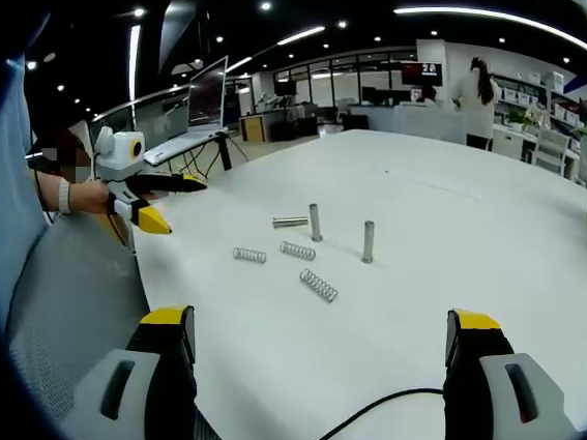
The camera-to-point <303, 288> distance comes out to 0.252 m.
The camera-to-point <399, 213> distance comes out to 0.356 m.
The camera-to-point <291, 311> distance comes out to 0.226 m.
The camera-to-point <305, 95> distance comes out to 5.554 m.
